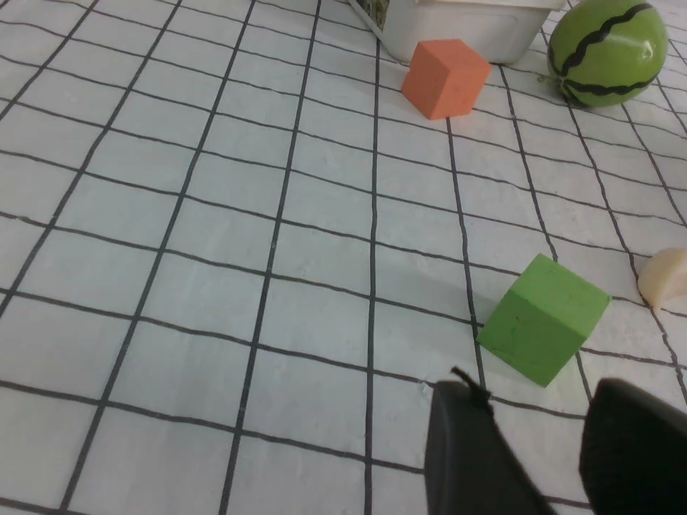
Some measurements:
To bring the lone dumpling to the green cube seen at [543, 317], should the robot move it toward the left or the right side of the image? -> left
What horizontal direction, left or right, takes the orange cube seen at [445, 77] to the striped melon ball in this picture? -> right
The striped melon ball is the goal: which vertical direction on screen gets the green cube seen at [543, 317] there? -> up
The green cube seen at [543, 317] is fixed in place. Closer to the camera or farther from it: which way does the orange cube seen at [445, 77] have to go to reach it? -> closer
To get the striped melon ball over to the green cube seen at [543, 317], would it have to move closer to the camera or farther from the camera? -> closer
I need to know whether the orange cube seen at [445, 77] is narrow enough for fingers that open to 7 centimeters. Is it? Yes or no? -> yes
In the frame, which way do you look from the green cube seen at [543, 317] to find the orange cube seen at [445, 77]: down or up? -> up
